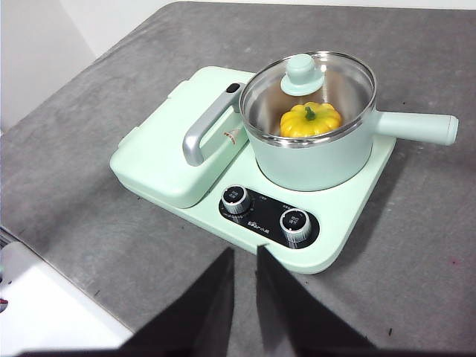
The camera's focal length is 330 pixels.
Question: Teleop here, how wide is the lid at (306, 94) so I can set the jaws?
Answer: 10.1 centimeters

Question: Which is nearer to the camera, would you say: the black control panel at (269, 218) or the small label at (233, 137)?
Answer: the black control panel

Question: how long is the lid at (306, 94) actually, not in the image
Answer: 15.2 centimeters

